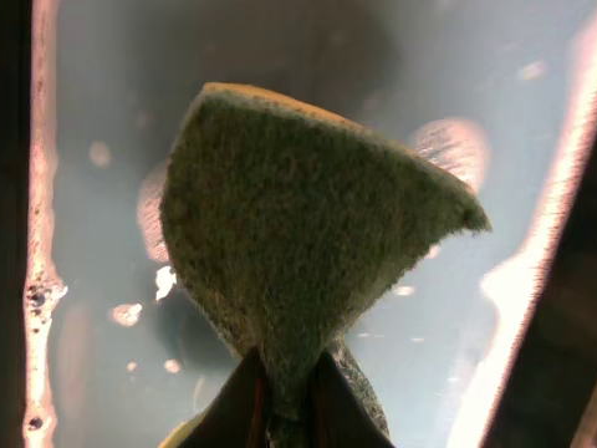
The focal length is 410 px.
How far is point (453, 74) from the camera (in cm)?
12.5
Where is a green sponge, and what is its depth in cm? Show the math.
Position in the image: (305, 210)
Edge pixels: (200, 305), (371, 132)
Span in pixels = √((371 − 200)² + (305 − 132)²) = 243 px
True span ≈ 5.3 cm
Distance = focal length × true span / span in pixels = 410 × 5.3 / 243 = 8.9 cm
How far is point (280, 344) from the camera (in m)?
0.082
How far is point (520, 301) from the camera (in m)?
0.153
